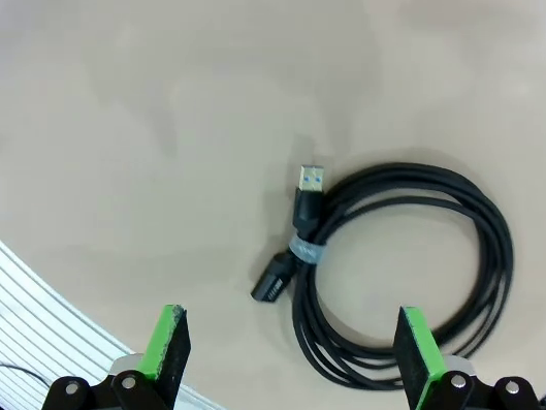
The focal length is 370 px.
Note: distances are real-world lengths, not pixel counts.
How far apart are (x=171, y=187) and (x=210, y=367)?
137mm

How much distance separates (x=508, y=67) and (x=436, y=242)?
11.7 centimetres

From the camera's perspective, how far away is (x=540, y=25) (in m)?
0.17

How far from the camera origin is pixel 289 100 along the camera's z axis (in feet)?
0.63

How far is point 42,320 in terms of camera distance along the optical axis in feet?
1.43

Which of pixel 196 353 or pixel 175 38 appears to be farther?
pixel 196 353

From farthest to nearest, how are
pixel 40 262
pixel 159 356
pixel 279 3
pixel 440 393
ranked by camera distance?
pixel 40 262 > pixel 279 3 > pixel 159 356 > pixel 440 393

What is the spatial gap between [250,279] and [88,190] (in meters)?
0.12

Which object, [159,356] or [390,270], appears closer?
[159,356]

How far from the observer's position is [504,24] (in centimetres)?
17.1

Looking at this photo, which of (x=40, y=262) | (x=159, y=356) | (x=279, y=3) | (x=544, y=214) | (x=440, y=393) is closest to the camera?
(x=440, y=393)

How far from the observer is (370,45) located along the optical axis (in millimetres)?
181

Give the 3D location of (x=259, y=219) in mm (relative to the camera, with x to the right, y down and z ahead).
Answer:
(-8, 8, 215)

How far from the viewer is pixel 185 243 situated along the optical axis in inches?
8.75

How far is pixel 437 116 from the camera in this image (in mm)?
192

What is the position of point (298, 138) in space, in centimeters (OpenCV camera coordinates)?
(1.4, -3.6, 19.9)

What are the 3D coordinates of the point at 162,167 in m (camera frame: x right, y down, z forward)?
(-0.063, -0.021, 0.207)

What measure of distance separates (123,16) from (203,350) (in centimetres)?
22.3

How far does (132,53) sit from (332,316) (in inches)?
7.98

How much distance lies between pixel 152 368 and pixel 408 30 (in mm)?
195

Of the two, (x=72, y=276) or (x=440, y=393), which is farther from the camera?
(x=72, y=276)

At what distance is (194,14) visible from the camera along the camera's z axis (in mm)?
178

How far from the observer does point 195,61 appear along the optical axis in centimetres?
18.7
